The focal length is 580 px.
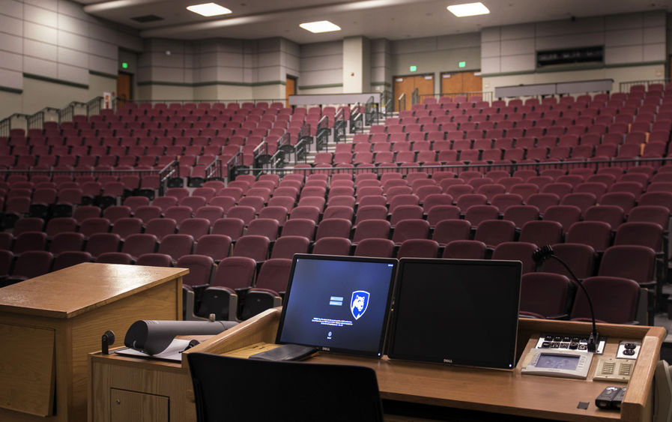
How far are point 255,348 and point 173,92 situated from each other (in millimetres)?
17125

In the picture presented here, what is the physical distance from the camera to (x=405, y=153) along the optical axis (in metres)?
9.99

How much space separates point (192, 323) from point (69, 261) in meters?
4.13

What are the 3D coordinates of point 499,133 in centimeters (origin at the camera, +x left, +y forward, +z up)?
(-300, 1070, 142)

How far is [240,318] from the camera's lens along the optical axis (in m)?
4.83

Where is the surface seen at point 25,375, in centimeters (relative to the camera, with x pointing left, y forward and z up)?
(116, 218, -61)

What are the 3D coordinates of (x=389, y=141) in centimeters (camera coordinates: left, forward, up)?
(-107, 1152, 138)

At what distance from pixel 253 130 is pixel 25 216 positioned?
5.66 metres

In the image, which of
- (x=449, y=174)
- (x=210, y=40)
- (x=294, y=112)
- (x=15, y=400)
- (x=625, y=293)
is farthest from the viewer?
(x=210, y=40)

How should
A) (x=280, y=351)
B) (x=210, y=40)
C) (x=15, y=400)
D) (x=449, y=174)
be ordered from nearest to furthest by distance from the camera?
(x=280, y=351) → (x=15, y=400) → (x=449, y=174) → (x=210, y=40)

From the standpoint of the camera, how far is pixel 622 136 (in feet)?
30.7

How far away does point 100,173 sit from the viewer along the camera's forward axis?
10.9 metres

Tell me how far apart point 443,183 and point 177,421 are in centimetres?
628

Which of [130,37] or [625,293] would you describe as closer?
[625,293]

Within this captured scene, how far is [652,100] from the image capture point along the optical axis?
11414 mm

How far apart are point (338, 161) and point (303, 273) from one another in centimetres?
864

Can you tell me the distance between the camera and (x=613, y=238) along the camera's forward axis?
5238 mm

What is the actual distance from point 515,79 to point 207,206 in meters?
11.3

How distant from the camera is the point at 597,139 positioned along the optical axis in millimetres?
9359

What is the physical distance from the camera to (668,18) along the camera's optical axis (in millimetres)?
14828

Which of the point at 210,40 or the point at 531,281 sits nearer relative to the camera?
the point at 531,281

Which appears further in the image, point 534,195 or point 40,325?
point 534,195

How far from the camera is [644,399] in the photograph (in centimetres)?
131
